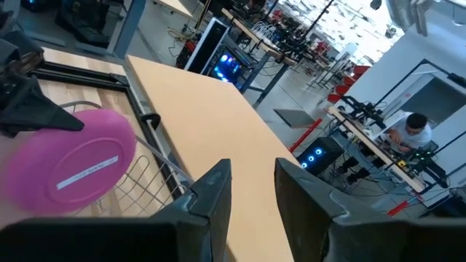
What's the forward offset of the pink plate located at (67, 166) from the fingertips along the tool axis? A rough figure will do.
Close to 19 cm.

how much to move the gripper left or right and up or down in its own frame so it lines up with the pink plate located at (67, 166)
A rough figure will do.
Move 24 cm to the left and 11 cm down.

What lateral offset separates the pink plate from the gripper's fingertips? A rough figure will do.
Should be 24 cm to the left.

